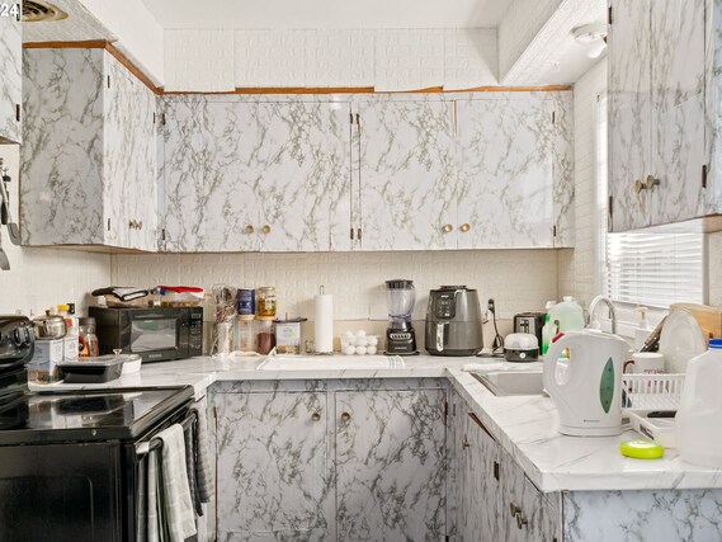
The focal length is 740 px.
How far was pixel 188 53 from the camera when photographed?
3761mm

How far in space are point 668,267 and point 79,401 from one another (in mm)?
2168

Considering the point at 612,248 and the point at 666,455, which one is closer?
the point at 666,455

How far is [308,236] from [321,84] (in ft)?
2.55

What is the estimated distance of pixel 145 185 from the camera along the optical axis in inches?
140

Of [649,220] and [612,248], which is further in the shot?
[612,248]

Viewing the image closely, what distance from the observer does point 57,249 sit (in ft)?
10.9

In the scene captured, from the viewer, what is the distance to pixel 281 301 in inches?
158

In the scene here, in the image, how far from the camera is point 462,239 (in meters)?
3.72

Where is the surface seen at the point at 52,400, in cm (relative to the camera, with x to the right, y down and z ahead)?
(-101, 43, 244)

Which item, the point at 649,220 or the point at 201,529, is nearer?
the point at 649,220

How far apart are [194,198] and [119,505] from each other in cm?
202

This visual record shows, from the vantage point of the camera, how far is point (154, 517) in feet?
6.75

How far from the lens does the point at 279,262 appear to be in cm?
402

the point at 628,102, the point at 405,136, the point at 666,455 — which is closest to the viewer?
the point at 666,455

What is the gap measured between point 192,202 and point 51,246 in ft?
2.50

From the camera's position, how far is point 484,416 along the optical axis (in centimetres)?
231

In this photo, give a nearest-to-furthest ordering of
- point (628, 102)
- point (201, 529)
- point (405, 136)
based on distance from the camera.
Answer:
point (628, 102) < point (201, 529) < point (405, 136)

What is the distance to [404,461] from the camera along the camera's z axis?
131 inches

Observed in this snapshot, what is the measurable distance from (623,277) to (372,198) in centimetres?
126

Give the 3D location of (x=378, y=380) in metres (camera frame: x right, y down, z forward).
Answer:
(0.08, 0.49, 3.34)

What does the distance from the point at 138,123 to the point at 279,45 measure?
834 millimetres

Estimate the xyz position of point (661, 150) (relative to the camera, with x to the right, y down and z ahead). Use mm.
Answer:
(753, -302, 1842)
